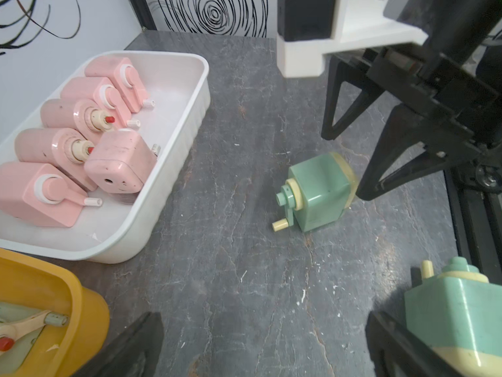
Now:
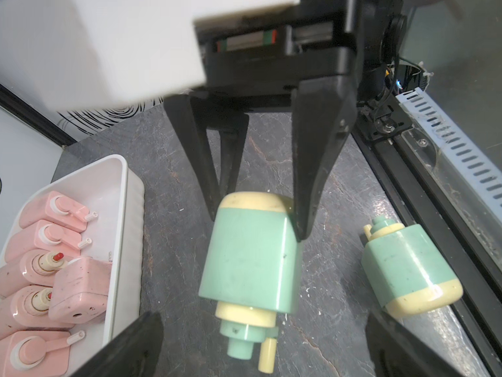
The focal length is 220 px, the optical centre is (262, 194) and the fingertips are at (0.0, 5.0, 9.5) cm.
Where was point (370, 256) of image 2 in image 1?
[438, 292]
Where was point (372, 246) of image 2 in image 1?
[448, 282]
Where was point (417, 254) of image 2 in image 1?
[501, 318]
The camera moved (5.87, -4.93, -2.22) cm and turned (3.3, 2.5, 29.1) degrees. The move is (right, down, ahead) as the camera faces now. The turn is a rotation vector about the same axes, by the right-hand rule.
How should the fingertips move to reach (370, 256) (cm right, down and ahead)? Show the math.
Same point in image 1: (438, 292)
Lens distortion: small
Without the rotation = (438, 292) rotated by (-3.3, -2.5, -29.1) degrees = (453, 208)
Parallax in x = 453 − 370 = 83 px
Pixels from centre = 453 − 262 = 191 px
Depth = (focal length × move right − pixels from centre × move ahead) / parallax = (220 × 5.87 − 191 × (-2.22)) / 83 = (1291.4 − (-424.02)) / 83 = 1715.42 / 83 = 20.7 cm
Right of the camera ≈ 10.1 cm
Down from the camera ≈ 5.4 cm
From the fingertips = (right, down, depth) − fingertips = (10.1, 5.4, 20.7) − (0.0, 5.0, 9.5) = (10.1, 0.4, 11.2) cm
Would closing now pinch that exact spot? no
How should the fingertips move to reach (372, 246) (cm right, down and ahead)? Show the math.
Same point in image 1: (448, 282)
Lens distortion: small
Without the rotation = (448, 282) rotated by (-3.3, -2.5, -29.1) degrees = (456, 195)
Parallax in x = 456 − 372 = 84 px
Pixels from centre = 456 − 262 = 194 px
Depth = (focal length × move right − pixels from centre × move ahead) / parallax = (220 × 5.87 − 194 × (-2.22)) / 84 = (1291.4 − (-430.68)) / 84 = 1722.08 / 84 = 20.5 cm
Right of the camera ≈ 10.2 cm
Down from the camera ≈ 4.5 cm
From the fingertips = (right, down, depth) − fingertips = (10.2, 4.5, 20.5) − (0.0, 5.0, 9.5) = (10.2, -0.5, 11.0) cm
Would closing now pinch that exact spot? no
